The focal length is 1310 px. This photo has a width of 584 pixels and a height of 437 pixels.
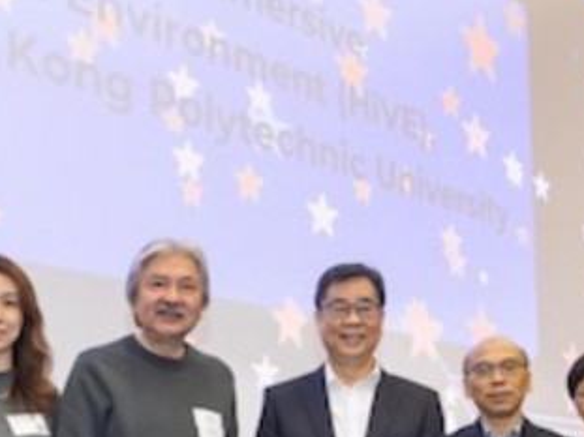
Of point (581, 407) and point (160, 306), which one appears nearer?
point (160, 306)

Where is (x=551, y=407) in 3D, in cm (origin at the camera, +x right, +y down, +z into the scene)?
(95, 70, 493)

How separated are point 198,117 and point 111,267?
22.2 inches

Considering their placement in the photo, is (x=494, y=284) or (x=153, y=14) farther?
(x=494, y=284)

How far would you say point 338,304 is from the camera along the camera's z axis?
9.38ft

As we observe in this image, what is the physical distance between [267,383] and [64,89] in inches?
41.3

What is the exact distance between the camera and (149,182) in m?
3.53

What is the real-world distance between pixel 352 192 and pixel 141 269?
5.45 ft

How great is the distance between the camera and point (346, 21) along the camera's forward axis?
14.3 ft

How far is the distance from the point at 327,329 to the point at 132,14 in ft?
3.86

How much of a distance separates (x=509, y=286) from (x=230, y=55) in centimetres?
154

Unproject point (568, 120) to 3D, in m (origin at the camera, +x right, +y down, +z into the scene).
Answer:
(1.11, -0.39, 5.52)

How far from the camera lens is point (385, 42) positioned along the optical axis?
14.8ft

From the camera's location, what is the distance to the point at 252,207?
384cm

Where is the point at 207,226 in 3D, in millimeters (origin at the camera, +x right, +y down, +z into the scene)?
(-237, 21, 3688)

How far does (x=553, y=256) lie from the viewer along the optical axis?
205 inches

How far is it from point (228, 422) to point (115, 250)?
0.86 metres

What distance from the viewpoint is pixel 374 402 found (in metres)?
2.87

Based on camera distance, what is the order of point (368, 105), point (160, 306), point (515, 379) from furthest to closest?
point (368, 105), point (515, 379), point (160, 306)

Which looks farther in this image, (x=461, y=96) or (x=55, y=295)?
(x=461, y=96)

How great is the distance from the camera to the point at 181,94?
3682 millimetres

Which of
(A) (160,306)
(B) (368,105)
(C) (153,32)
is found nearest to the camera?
(A) (160,306)

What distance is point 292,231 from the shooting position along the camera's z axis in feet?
13.0
